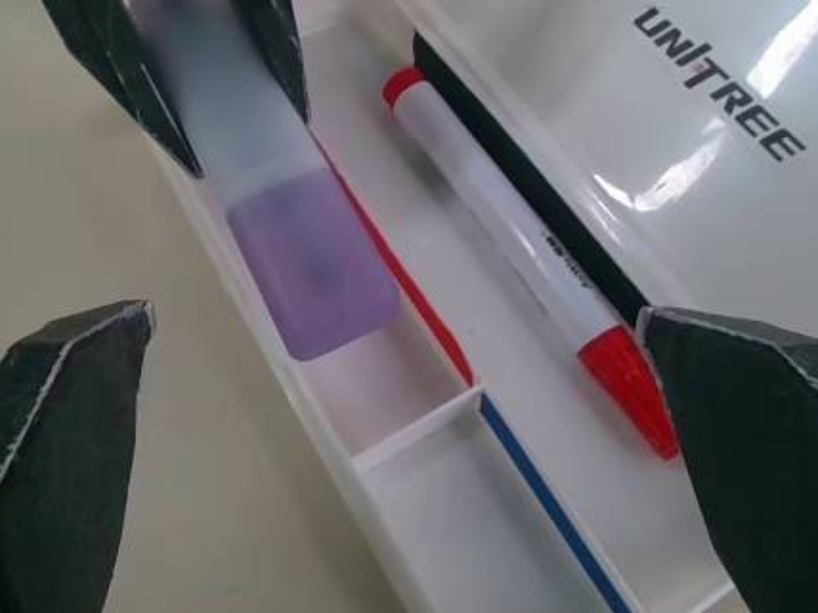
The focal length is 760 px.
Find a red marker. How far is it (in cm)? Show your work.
Location: (572, 302)
Edge pixels: (521, 276), (560, 246)
Size in pixels = √((560 - 521)² + (276 - 246)²) = 49 px
Actual size ≈ 1.3 cm
Depth = focal length · actual size / size in pixels = 760 · 1.3 / 49 = 20.2 cm
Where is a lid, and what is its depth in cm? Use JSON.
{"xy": [713, 39], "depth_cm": 18.6}
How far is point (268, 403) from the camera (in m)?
0.186
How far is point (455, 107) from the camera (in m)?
0.222
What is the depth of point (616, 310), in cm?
19.1
